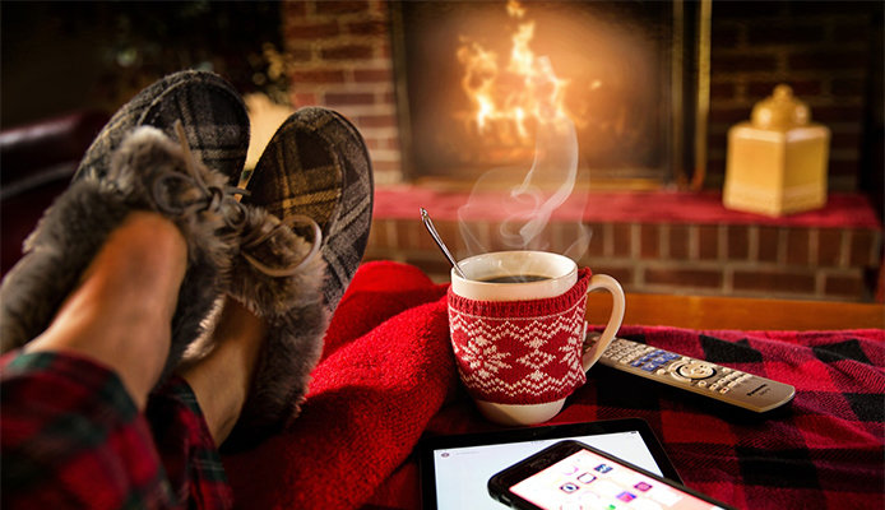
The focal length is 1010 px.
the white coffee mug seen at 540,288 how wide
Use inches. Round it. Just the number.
5
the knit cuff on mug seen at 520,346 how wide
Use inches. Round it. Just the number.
3
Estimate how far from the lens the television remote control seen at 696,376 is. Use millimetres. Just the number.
705
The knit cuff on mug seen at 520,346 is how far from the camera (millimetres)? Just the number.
649
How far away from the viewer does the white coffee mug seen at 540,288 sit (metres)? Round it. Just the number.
0.64
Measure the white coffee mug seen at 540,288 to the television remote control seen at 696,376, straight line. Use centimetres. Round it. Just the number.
14
